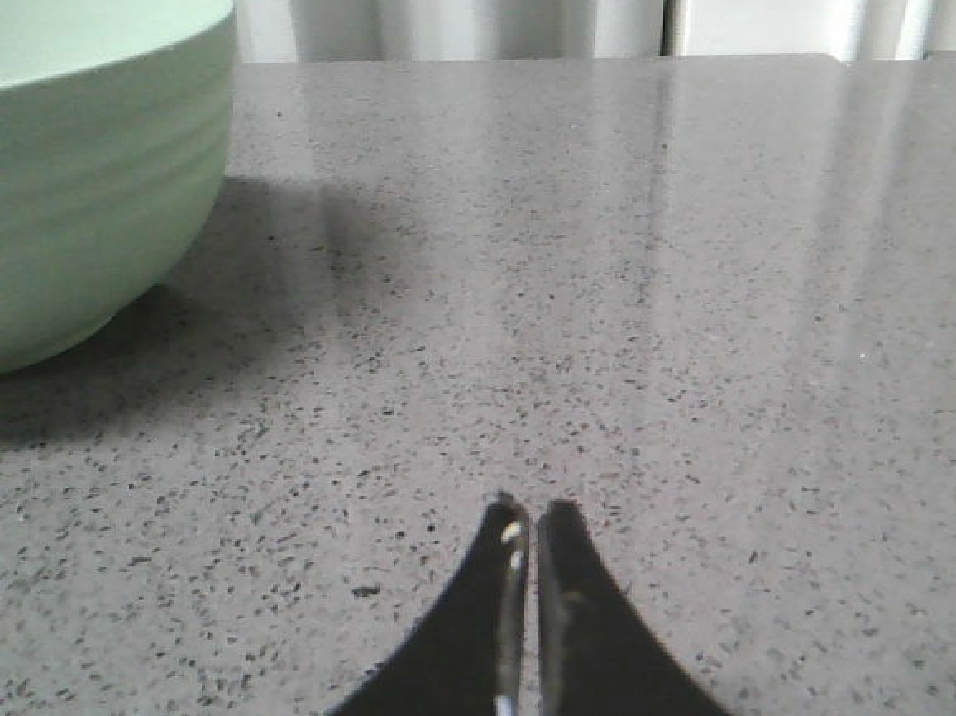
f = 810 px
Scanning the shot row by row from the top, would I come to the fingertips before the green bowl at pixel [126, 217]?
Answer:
No.
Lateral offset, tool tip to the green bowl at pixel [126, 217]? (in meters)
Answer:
It comes to 0.110 m to the left.
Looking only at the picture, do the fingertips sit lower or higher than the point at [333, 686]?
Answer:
In the picture, the fingertips appear higher than the point at [333, 686].
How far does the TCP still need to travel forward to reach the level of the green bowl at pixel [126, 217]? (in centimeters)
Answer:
Estimated 12.3 cm.
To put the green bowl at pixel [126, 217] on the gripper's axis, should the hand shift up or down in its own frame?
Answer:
Go up.
